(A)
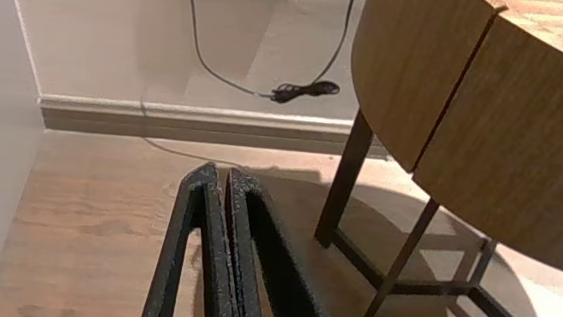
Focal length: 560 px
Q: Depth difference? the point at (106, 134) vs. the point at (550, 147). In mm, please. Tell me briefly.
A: Roughly 720 mm.
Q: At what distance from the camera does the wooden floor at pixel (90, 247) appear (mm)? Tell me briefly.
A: Approximately 917 mm.
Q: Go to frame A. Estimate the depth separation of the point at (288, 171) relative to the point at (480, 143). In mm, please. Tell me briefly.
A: Roughly 687 mm farther from the camera.
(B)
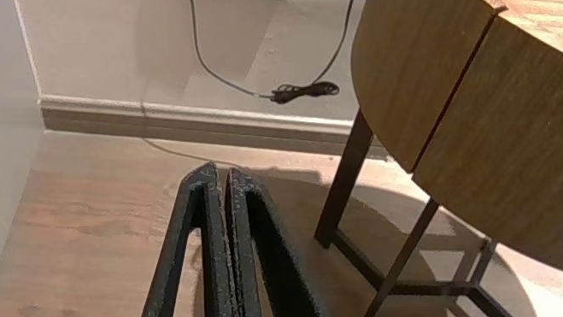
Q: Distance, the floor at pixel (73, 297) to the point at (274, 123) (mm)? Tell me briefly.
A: It's about 487 mm.
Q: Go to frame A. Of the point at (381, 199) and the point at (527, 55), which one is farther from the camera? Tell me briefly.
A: The point at (381, 199).
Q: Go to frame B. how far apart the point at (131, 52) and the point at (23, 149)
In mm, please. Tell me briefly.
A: About 261 mm, straight-line.
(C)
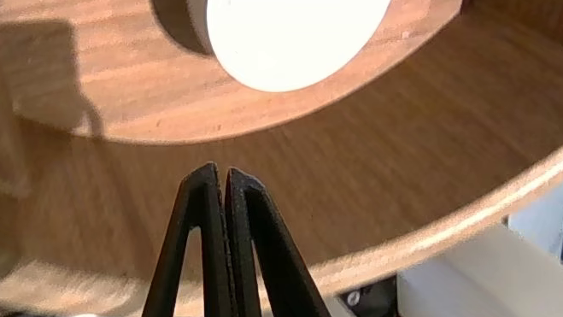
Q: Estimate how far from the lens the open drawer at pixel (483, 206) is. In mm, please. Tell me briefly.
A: Looks like 269 mm.
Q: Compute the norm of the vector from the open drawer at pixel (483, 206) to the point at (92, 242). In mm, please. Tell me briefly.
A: Around 175 mm.
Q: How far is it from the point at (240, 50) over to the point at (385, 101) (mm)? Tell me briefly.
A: That's roughly 127 mm.
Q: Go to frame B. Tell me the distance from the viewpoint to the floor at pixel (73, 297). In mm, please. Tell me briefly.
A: Roughly 852 mm from the viewpoint.
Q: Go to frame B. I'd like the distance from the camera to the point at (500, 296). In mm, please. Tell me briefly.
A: About 964 mm.
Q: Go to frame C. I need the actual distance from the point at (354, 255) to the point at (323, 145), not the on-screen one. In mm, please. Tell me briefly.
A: 77 mm or so.
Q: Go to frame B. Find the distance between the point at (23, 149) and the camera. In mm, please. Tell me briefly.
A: Looks like 935 mm.
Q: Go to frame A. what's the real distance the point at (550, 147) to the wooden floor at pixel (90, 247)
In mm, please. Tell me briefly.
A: It's about 750 mm.
